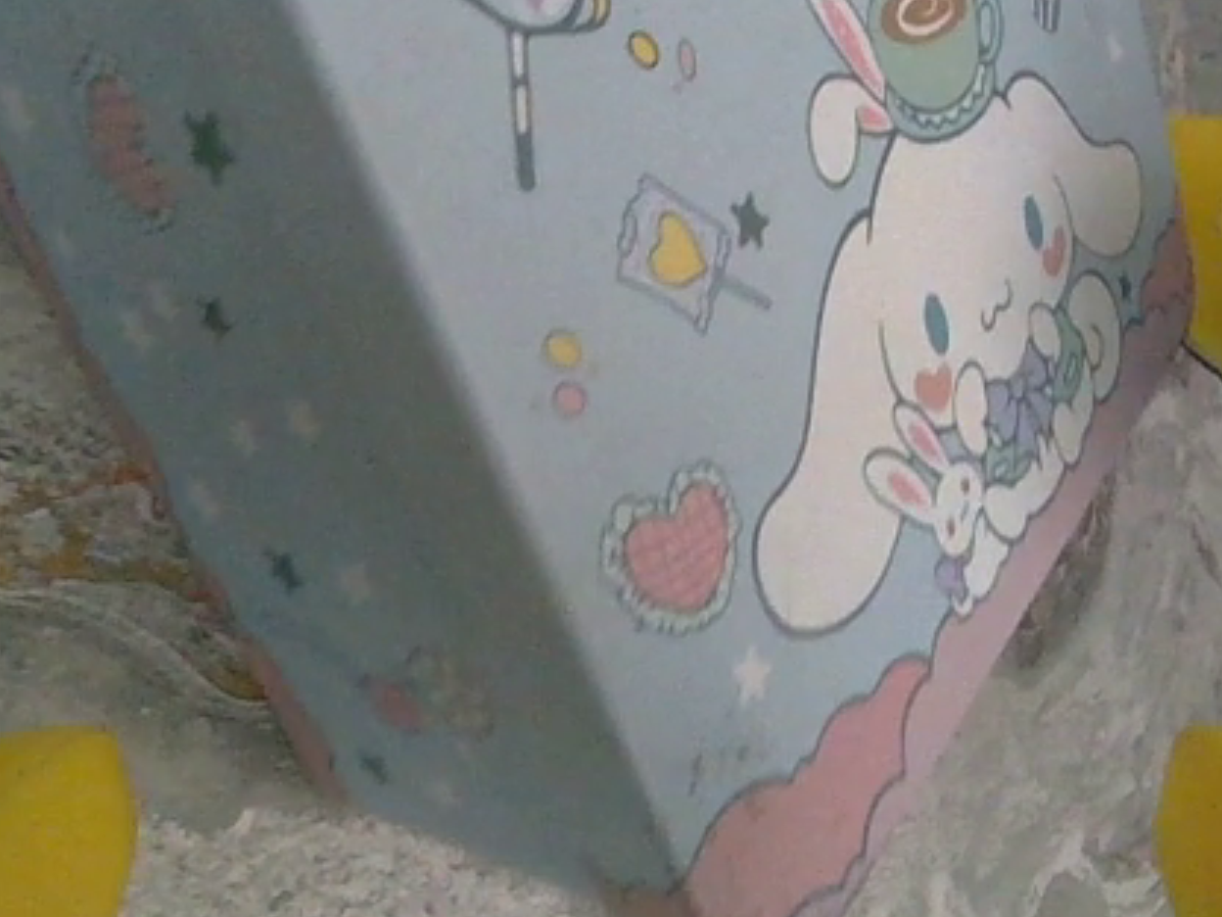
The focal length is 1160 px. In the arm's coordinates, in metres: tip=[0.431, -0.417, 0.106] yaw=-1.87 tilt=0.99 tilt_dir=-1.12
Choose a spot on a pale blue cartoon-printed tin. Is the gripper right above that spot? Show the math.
Pale blue cartoon-printed tin: pixel (568, 133)
Going straight down, the gripper lands at: (168, 697)
Error right in the picture ≈ -0.006 m (as if seen from straight overhead; perspective puts the point's pixel right of the landing spot)
Error up in the picture ≈ 0.055 m
Picture right, in the arm's axes = (cos(yaw), sin(yaw)) = (cos(-1.87), sin(-1.87)) = (-0.295, -0.956)
Picture up, in the arm's axes = (-sin(yaw), cos(yaw)) = (0.956, -0.295)
Move = error right × picture right + error up × picture up = -0.006 × (-0.295, -0.956) + 0.055 × (0.956, -0.295) = (0.054, -0.010) m
New position = tip + move = (0.431, -0.417) + (0.054, -0.010) = (0.485, -0.427) m
Distance to move = √(0.054² + (-0.010)²) = 0.055 m
Lined up (within 0.02 m)? 0.055 ≥ 0.02, so no
